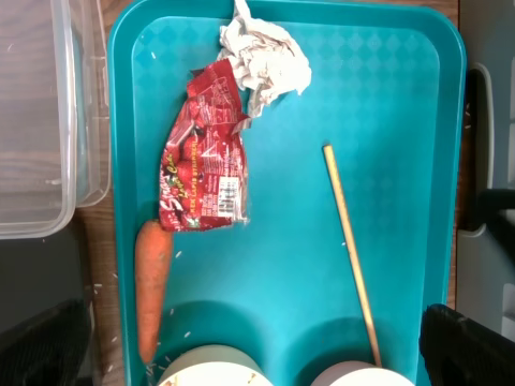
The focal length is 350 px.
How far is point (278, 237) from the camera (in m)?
0.32
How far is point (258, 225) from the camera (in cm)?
31.5
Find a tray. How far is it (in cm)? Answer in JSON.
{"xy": [261, 298], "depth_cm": 32.5}
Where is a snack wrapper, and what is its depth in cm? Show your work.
Pixel: (204, 171)
Opposite edges: (203, 69), (203, 229)
Size in the image = 229 - 69 = 160 px
Real size: about 12.5 cm
Depth = focal length * real size / size in the image = 350 * 12.5 / 160 = 27.3 cm
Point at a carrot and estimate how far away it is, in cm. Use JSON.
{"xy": [153, 239], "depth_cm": 27.7}
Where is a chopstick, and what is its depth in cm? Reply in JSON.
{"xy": [327, 149], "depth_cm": 31.0}
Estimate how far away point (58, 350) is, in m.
0.08
